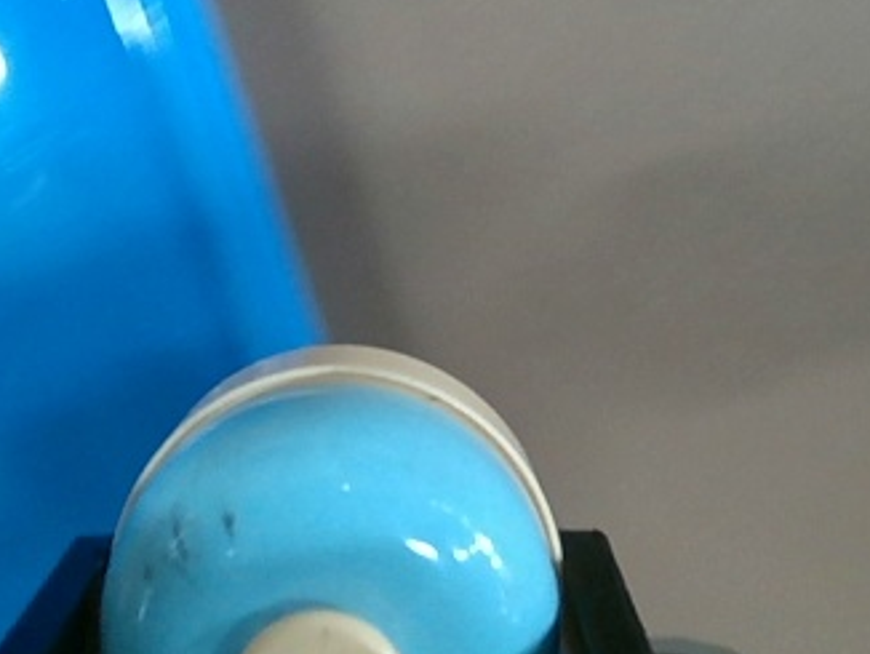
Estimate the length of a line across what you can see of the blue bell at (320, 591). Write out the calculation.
Real span ≈ 5.5 cm
Opposite edges: (105, 591), (556, 591)
Apparent span = 556 - 105 = 451 px
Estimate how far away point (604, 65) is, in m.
0.257
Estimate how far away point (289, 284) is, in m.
0.238
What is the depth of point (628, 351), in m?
0.272
